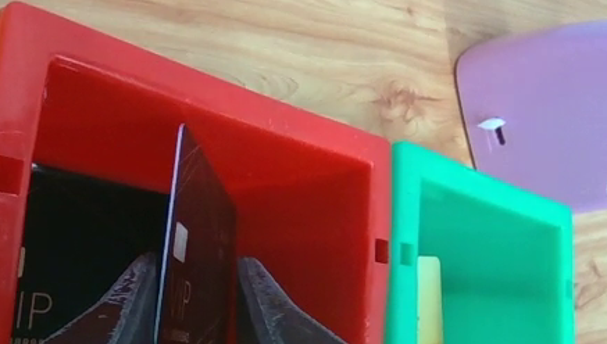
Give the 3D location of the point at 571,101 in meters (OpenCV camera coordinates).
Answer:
(0.139, -0.036, 0.345)

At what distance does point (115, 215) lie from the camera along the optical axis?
0.575ft

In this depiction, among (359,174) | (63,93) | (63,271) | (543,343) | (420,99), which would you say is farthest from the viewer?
(420,99)

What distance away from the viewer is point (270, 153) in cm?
17.3

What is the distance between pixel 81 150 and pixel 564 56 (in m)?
0.28

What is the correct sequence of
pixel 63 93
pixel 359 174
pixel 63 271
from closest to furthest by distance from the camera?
pixel 63 93 < pixel 63 271 < pixel 359 174

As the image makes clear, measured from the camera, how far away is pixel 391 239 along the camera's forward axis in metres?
0.18

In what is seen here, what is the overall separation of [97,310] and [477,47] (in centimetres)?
32.6

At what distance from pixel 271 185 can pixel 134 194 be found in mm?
46

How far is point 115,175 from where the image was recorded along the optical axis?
0.581 feet

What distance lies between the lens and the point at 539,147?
0.36m

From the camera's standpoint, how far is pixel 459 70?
0.38 meters

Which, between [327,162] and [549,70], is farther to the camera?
[549,70]

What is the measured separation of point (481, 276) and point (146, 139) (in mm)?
181

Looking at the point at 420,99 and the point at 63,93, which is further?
the point at 420,99

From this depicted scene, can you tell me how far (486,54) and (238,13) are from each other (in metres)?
0.17

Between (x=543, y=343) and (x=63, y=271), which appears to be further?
(x=543, y=343)

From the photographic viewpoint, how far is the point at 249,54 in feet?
0.86

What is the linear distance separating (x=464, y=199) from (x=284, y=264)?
0.07 meters

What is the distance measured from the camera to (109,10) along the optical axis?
0.704ft

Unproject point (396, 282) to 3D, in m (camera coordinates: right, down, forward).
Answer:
(0.027, 0.033, 0.182)

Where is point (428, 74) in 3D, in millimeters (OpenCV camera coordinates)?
(68, -55, 358)

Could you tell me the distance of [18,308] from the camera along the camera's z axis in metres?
0.15
